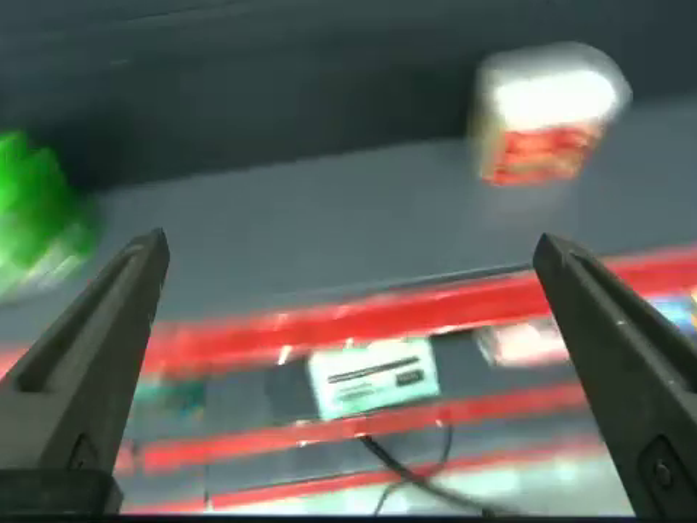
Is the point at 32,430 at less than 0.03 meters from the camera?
no
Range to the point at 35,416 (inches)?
It's roughly 2.8 inches from the lens.
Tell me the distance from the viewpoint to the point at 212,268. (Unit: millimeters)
388 millimeters or so.
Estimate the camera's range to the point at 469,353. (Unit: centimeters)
Close to 76.4 centimeters.
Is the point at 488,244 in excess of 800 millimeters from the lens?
no
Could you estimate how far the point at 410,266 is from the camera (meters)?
Its depth is about 0.377 meters.
